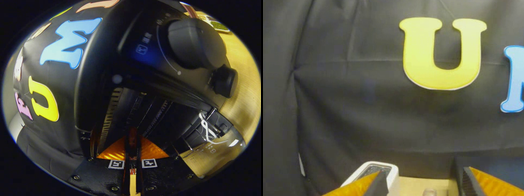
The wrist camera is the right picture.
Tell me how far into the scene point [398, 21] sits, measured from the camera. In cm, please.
About 65.5 centimetres.

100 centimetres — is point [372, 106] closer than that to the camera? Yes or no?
Yes.

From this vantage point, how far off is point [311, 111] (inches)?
30.5 inches.

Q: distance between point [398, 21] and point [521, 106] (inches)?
Around 26.2 inches, point to point.

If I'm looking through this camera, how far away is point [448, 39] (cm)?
Roughly 63.3 centimetres.

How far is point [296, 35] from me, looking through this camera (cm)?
I'd say 68.3 centimetres.

